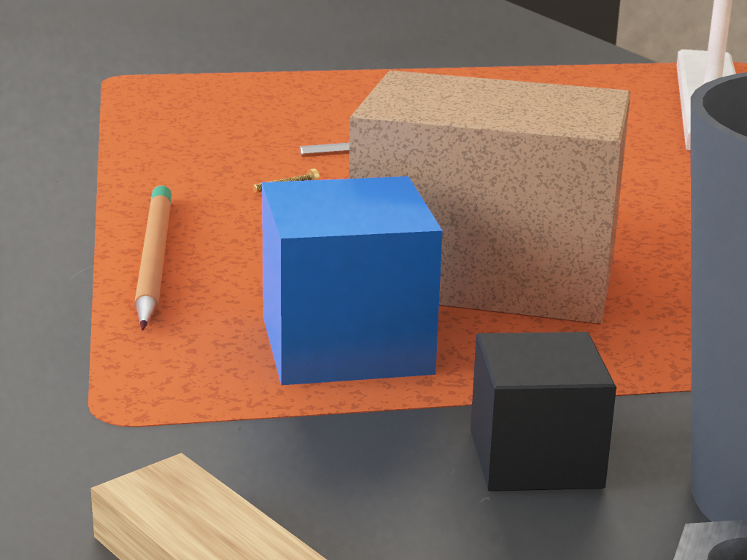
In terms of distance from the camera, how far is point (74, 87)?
729mm

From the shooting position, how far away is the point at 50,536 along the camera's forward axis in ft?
1.15

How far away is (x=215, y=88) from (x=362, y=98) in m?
0.08

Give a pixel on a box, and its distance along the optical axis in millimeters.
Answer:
(505, 184), 460 millimeters

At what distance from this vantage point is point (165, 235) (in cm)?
52.5

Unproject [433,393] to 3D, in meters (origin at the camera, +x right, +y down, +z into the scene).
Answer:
(0.019, 0.036, 0.425)

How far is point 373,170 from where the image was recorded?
0.47 metres

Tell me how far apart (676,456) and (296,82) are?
16.08 inches

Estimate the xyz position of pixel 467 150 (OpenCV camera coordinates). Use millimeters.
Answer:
(32, -44, 459)

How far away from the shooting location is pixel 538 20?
2.948 feet

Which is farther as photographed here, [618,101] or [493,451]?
[618,101]

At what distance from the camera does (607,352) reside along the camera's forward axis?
45.4 cm

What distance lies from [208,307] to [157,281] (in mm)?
21

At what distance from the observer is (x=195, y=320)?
46.9 centimetres

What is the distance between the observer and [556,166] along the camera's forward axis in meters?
0.45

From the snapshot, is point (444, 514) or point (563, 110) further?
point (563, 110)

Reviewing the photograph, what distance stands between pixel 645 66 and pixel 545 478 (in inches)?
18.57

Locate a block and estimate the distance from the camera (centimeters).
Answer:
(350, 279), 41.7 centimeters

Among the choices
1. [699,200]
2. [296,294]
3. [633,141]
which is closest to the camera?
[699,200]
